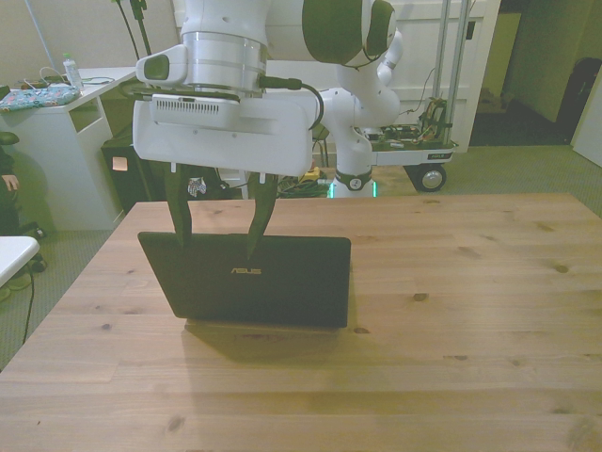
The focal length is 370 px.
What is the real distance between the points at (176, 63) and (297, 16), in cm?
13.6
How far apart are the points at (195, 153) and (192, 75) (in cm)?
7.8
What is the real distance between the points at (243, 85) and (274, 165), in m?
0.081
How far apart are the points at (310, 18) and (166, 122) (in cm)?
18.5
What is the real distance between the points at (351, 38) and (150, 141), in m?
0.243
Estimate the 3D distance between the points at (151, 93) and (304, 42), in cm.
17.1
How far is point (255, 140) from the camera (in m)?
0.371
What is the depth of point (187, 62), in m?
0.347
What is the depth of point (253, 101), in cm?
36.2
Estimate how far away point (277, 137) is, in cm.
36.4
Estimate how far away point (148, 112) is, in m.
0.392
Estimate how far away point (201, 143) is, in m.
0.386
